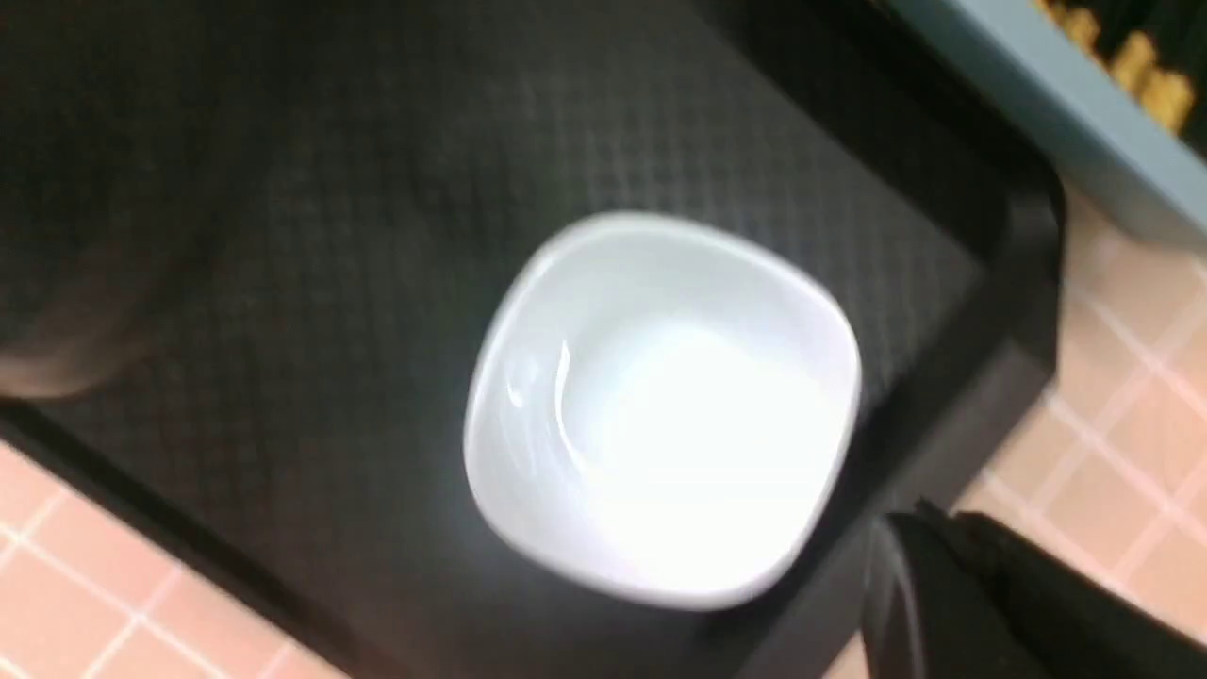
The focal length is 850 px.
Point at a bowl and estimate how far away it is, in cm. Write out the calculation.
Position in the image: (660, 411)
Edges: (593, 587), (726, 232)
Apparent span = sqrt((726 - 593)**2 + (587 - 232)**2) = 379 px
True span ~ 12.9 cm
Depth = focal length * true span / apparent span = 850 * 12.9 / 379 = 28.9 cm
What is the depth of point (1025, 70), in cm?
23.9
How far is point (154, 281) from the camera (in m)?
0.29
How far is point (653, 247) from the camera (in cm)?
29.0
